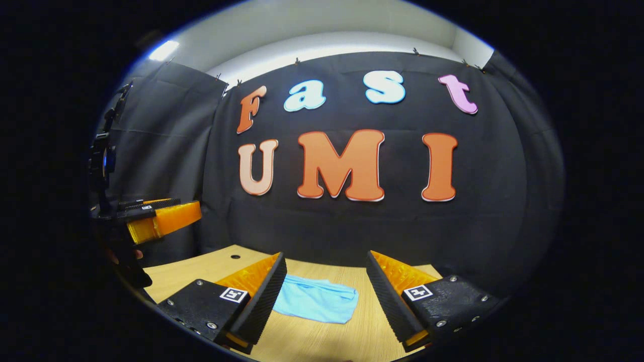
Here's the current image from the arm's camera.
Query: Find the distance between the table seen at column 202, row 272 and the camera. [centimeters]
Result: 39.5 centimeters
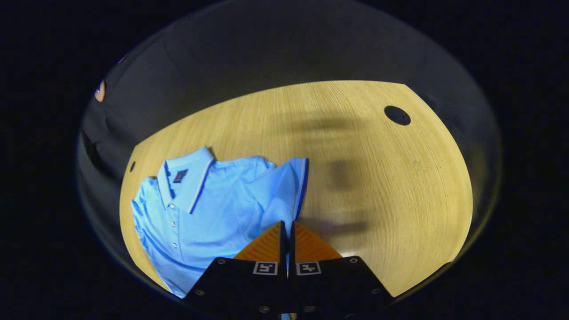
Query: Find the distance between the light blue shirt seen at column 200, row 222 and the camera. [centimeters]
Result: 15.9 centimeters
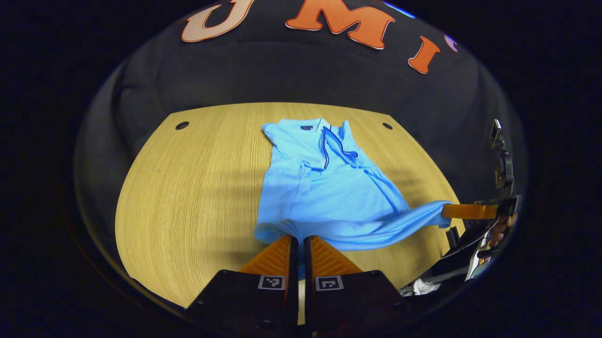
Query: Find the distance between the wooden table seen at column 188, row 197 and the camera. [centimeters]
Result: 24.3 centimeters
